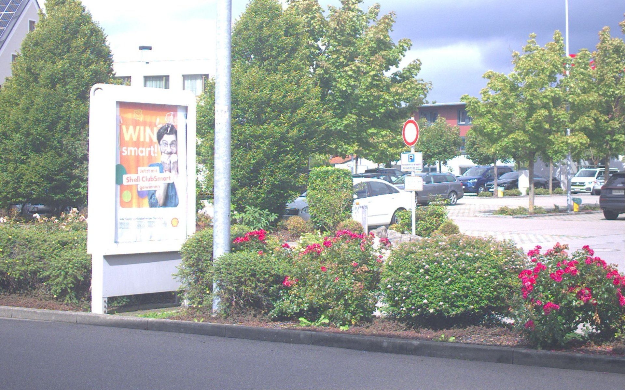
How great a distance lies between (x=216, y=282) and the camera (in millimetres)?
12569

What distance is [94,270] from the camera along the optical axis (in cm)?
1371

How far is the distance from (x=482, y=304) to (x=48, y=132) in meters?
23.8

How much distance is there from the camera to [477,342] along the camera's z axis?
33.1 feet

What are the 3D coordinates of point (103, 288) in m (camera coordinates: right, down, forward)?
(-2.44, 1.14, 13.17)

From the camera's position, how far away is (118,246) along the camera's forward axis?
13.0m

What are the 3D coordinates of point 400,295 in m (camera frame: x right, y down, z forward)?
(0.85, 0.98, 10.55)

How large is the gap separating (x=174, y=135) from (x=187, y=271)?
1698 millimetres

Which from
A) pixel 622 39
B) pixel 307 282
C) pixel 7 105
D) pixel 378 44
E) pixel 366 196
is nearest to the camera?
pixel 307 282

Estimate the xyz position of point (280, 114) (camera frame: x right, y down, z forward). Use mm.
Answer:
(-704, -1817, 26472)

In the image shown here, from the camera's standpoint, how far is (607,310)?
9.27 metres

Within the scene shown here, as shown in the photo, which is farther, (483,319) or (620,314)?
(483,319)

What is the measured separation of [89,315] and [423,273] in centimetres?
384

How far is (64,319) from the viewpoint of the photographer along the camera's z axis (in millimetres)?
12163

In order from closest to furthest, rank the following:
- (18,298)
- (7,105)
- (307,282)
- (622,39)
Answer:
(307,282), (18,298), (7,105), (622,39)

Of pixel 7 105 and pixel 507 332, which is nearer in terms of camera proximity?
pixel 507 332

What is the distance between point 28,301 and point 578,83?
98.2ft

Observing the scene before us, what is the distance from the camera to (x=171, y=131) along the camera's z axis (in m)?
13.7

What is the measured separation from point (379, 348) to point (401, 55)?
71.5ft

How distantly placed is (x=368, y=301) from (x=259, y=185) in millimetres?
16614

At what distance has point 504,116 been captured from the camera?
3934 cm

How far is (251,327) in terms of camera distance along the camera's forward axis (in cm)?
1120

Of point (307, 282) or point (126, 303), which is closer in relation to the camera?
point (307, 282)
